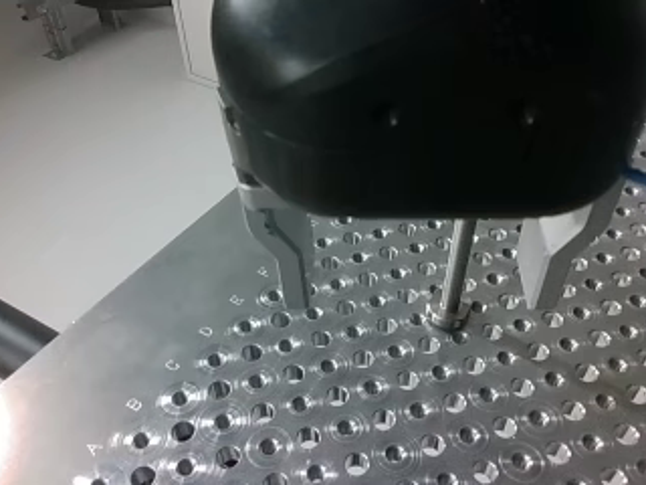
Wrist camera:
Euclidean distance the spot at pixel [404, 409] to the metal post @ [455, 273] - 5.7 cm
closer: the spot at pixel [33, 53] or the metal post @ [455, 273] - the metal post @ [455, 273]
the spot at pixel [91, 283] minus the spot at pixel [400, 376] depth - 100.7 cm
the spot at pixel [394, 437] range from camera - 22.2 cm
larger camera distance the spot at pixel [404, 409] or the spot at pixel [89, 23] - the spot at pixel [89, 23]
